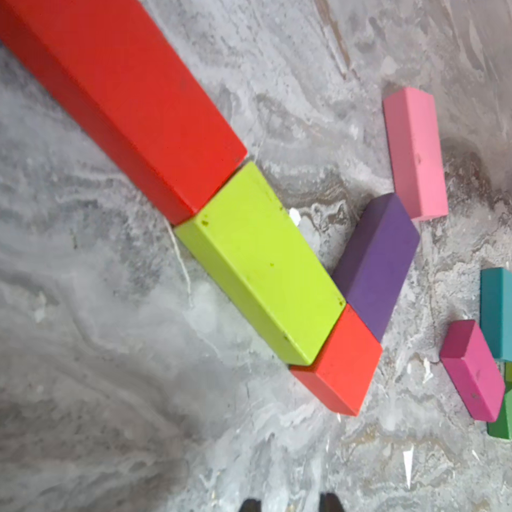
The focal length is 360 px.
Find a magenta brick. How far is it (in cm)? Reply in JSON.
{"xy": [465, 354], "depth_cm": 20.1}
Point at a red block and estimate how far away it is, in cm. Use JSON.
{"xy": [78, 29], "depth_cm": 8.1}
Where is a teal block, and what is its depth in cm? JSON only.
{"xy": [497, 278], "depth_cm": 24.8}
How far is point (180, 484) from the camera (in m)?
0.106
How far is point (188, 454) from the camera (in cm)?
10.8
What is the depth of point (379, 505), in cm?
16.7
